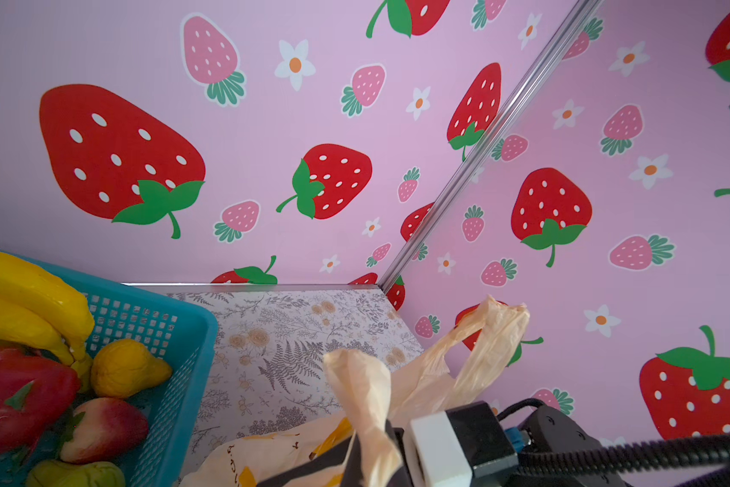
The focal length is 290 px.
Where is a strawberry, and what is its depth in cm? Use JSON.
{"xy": [129, 170], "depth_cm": 40.2}
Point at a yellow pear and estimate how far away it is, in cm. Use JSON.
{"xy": [126, 371], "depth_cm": 34.0}
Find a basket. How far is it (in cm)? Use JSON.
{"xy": [175, 327], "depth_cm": 39.4}
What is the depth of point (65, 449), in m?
0.28
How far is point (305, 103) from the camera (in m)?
0.48
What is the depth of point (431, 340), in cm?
90.1
